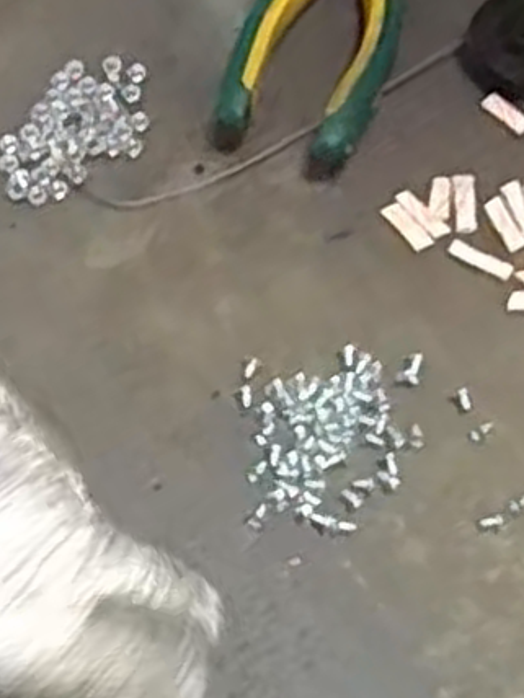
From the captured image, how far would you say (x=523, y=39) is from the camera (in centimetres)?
43.0

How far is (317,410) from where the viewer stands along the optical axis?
36.0cm

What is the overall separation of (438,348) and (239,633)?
0.377ft

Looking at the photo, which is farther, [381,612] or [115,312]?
[115,312]

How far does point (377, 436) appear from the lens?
35.9 cm

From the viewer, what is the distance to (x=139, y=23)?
42.7 cm

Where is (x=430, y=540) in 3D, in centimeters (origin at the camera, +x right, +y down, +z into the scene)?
(5.0, 5.8, 34.6)

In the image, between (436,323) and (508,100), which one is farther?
(508,100)

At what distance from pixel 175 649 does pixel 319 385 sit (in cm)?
16.0

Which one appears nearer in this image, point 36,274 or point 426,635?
point 426,635

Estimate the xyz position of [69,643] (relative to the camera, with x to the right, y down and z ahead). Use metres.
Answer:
(-0.034, 0.053, 0.198)

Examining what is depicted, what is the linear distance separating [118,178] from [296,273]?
70 mm

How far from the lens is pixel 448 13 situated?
0.441m

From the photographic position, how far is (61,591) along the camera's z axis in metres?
0.202

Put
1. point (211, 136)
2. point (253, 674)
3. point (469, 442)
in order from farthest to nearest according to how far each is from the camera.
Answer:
point (211, 136), point (469, 442), point (253, 674)

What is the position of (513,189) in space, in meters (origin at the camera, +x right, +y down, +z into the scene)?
(0.085, -0.053, 0.407)

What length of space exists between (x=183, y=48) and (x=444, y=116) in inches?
3.79

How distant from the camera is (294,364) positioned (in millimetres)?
370

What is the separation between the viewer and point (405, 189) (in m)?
0.402

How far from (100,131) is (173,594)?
22.4 cm

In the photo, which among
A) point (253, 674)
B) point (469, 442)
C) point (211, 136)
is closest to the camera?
point (253, 674)

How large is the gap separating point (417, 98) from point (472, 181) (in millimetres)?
39

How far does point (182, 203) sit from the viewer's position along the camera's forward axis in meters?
0.398
